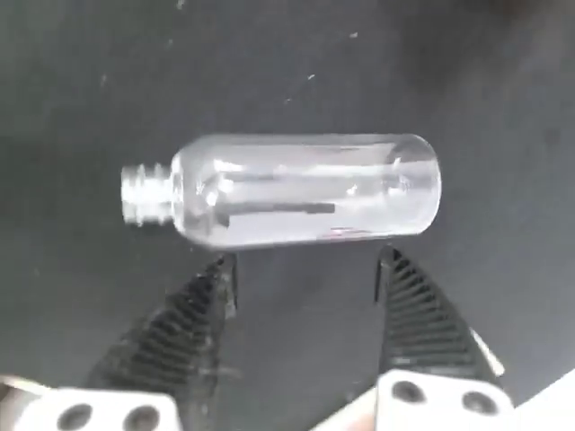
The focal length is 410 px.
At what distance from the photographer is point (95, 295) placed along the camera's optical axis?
180 millimetres

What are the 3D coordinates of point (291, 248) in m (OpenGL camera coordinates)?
(0.004, -0.018, -0.197)

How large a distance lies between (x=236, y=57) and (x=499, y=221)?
171mm

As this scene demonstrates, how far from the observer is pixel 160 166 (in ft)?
0.519

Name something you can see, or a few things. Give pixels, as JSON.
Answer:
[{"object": "bare bottle", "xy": [296, 191]}]

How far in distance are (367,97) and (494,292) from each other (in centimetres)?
17.1

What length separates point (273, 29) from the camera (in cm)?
14.4

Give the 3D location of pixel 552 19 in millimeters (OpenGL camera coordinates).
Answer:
(116, 83, -175)

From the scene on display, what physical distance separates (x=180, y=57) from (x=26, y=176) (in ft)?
0.229

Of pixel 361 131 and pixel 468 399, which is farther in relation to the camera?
pixel 361 131

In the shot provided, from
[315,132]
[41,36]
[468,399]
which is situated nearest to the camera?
[468,399]

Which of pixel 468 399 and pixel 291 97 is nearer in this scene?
pixel 468 399

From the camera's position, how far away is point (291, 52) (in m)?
0.150

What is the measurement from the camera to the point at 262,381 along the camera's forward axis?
0.241 metres

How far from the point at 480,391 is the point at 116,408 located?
0.217ft

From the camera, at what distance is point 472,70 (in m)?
0.175

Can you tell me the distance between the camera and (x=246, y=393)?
9.57 inches

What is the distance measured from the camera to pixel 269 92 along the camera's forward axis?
155 millimetres
